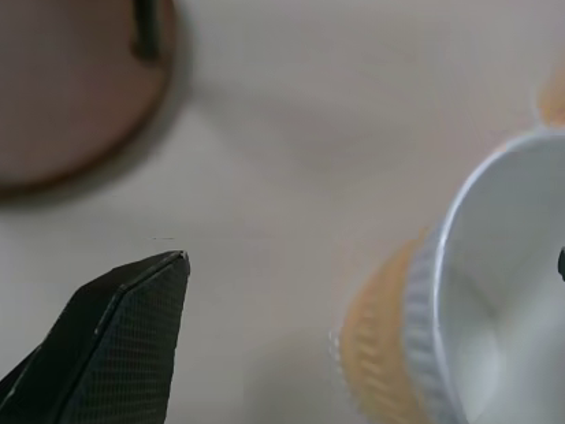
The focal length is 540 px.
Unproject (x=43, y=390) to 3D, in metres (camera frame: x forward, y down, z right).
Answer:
(0.062, 0.020, -0.026)

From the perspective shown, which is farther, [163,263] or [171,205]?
[171,205]

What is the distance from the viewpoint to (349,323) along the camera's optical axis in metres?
0.160

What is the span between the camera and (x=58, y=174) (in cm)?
15.6

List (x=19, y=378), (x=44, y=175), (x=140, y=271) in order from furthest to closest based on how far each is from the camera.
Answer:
(x=44, y=175)
(x=140, y=271)
(x=19, y=378)

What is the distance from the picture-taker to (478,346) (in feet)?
0.553

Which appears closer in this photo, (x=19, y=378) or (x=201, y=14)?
(x=19, y=378)

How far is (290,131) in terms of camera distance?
0.598 feet

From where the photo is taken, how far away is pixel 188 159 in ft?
0.559

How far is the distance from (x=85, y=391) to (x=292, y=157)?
12.6 centimetres

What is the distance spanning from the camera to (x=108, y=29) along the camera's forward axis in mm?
174

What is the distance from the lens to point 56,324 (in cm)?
7.1

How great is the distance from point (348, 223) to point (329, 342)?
3.9 cm

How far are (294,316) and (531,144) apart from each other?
87 millimetres

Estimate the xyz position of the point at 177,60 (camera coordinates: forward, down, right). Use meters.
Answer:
(0.179, -0.049, -0.034)

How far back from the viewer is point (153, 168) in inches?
6.55

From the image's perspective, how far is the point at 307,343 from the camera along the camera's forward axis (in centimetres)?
16.1

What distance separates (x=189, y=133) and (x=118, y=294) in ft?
0.342

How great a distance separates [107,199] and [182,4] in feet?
0.240

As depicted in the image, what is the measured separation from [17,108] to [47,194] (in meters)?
0.027

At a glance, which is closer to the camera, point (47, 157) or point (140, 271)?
point (140, 271)

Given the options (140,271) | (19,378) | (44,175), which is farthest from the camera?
(44,175)

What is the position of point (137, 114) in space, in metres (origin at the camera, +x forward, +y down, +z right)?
(0.167, -0.030, -0.043)
